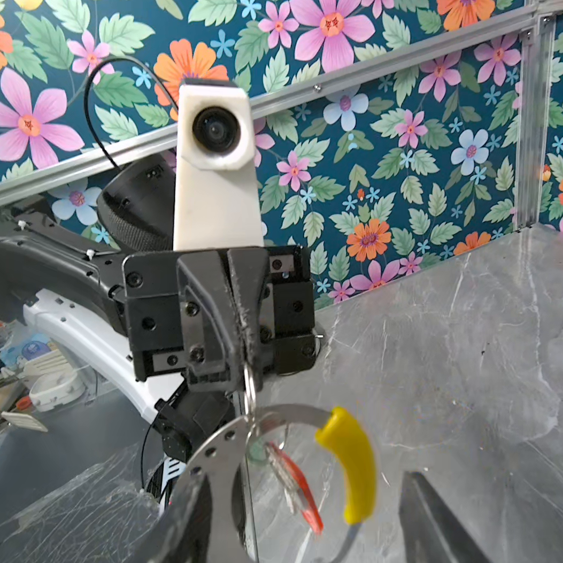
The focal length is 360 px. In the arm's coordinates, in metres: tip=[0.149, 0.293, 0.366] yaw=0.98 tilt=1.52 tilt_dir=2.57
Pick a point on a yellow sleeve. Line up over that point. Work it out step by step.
Yellow sleeve: at (349, 469)
Where the gripper would land: below the picture
Offset right in the picture: about 0.011 m
Offset up in the picture: about 0.014 m
Picture right, in the arm's axes = (cos(yaw), sin(yaw)) = (cos(0.98), sin(0.98)) = (0.557, 0.830)
Picture up, in the arm's axes = (-sin(yaw), cos(yaw)) = (-0.830, 0.557)
Move = offset right * picture right + offset up * picture up = 0.011 * (0.557, 0.830) + 0.014 * (-0.830, 0.557) = (-0.005, 0.017) m
Goal = tip + move = (0.149, 0.293) + (-0.005, 0.017) = (0.144, 0.310) m
Distance to move = sqrt((-0.005)^2 + 0.017^2) = 0.018 m
Lined up to begin with (within 0.02 m)? 0.018 < 0.02, so yes
